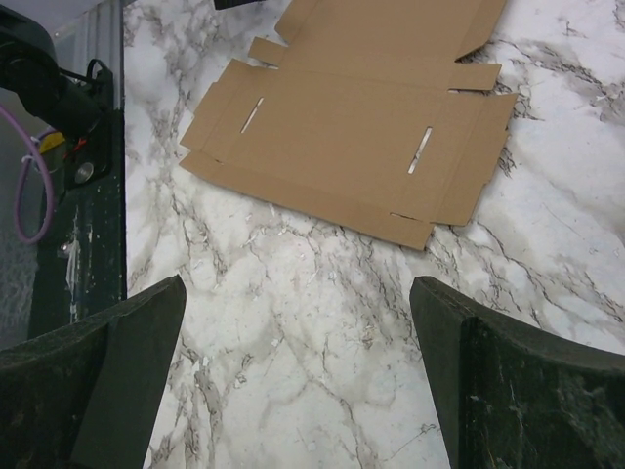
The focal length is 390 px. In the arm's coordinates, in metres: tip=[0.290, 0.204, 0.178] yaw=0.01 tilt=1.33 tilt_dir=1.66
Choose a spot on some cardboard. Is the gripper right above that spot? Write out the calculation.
Cardboard: at (315, 134)
Going straight down, the gripper lands at: (373, 347)
Error right in the picture: about -0.041 m
Error up in the picture: about 0.211 m
Picture right, in the arm's axes = (cos(yaw), sin(yaw)) = (cos(0.01), sin(0.01)) = (1.000, 0.010)
Picture up, in the arm's axes = (-sin(yaw), cos(yaw)) = (-0.010, 1.000)
Move = error right * picture right + error up * picture up = -0.041 * (1.000, 0.010) + 0.211 * (-0.010, 1.000) = (-0.043, 0.211) m
Target = tip + move = (0.290, 0.204) + (-0.043, 0.211) = (0.247, 0.415) m
Distance to move = sqrt((-0.043)^2 + 0.211^2) = 0.215 m
Lined up (within 0.02 m)? 0.215 >= 0.02, so no
